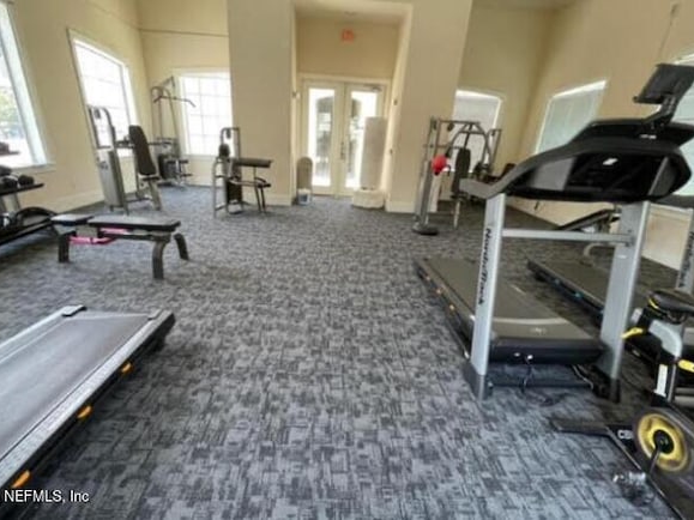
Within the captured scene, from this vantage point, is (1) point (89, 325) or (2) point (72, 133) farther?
(2) point (72, 133)

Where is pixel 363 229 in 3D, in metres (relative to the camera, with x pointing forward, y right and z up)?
(5.16, 0.25, 0.47)

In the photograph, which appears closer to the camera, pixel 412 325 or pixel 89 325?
pixel 89 325

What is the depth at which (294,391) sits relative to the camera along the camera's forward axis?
174cm

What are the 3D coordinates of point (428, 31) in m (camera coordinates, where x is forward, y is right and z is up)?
(5.53, 1.33, 3.75)

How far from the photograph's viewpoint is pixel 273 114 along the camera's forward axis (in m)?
5.93

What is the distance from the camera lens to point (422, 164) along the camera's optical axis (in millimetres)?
5889

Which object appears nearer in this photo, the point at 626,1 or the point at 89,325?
the point at 89,325

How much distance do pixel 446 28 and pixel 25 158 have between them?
667 centimetres

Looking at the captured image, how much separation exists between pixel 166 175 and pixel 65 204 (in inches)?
106

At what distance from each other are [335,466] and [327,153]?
7.17 meters

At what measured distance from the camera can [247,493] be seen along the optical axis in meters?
1.22

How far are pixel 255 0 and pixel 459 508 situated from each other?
682 centimetres

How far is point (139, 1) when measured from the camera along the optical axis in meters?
6.91

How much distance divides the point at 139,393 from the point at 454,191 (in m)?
5.50

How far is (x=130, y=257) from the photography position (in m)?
3.36

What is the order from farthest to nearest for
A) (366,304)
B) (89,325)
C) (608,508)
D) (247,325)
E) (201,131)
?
1. (201,131)
2. (366,304)
3. (247,325)
4. (89,325)
5. (608,508)

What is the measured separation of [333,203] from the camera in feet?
23.3

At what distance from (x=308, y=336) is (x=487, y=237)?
1.27 m

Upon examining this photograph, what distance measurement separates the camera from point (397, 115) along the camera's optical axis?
6088 millimetres

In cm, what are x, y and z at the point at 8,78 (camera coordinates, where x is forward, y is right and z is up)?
(423, -447, 240)

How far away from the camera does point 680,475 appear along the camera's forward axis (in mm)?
1227

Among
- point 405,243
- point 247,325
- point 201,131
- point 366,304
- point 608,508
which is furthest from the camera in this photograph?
point 201,131
